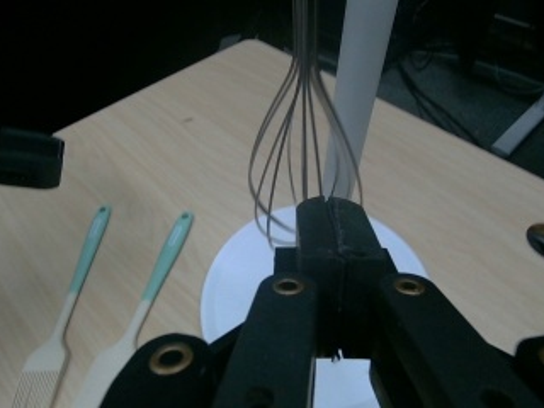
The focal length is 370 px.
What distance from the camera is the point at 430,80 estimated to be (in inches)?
65.17

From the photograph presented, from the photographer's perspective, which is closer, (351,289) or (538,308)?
(351,289)

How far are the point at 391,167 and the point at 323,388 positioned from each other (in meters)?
0.269

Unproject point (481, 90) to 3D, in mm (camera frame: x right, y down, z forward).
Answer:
(939, -506, 1591)

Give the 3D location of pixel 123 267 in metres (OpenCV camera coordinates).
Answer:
(-0.146, 0.063, 0.373)

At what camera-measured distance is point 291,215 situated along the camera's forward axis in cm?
39.1

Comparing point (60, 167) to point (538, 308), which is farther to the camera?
point (538, 308)

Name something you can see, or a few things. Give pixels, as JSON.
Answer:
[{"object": "hanging whisk", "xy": [296, 153]}]

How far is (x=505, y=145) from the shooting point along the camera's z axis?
4.355 ft

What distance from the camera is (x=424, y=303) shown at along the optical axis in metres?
0.066

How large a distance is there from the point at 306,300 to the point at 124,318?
31.7 centimetres

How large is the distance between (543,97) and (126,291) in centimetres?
170.4

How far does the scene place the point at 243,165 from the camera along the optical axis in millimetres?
456

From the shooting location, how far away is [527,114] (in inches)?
56.38

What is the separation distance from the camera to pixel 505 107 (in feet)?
4.952

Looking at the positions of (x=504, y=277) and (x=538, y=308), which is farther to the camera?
(x=504, y=277)

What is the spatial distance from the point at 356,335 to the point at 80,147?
497 millimetres

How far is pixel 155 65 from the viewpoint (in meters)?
1.446
